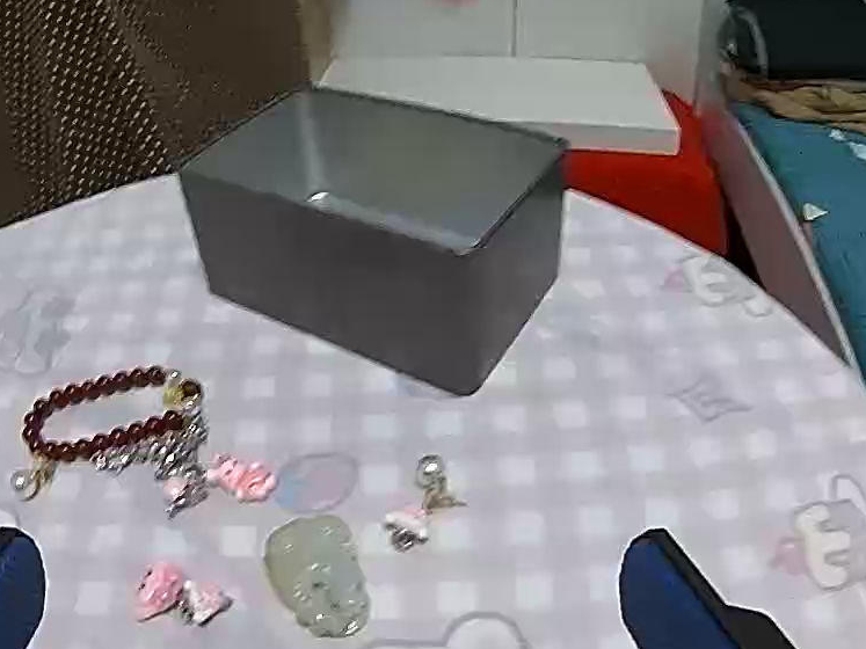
**Question:** Relative to the pale green jade pendant at pixel [317, 573], where is the grey open box at pixel [390, 231] along the camera's left/right, up/down and forward/back axes?
**Answer:** right: 0.024 metres, then up: 0.111 metres, then forward: 0.022 metres

**Question:** In terms of width, is the pale green jade pendant at pixel [317, 573] smaller than 0.056 metres? Yes or no?
**Answer:** yes

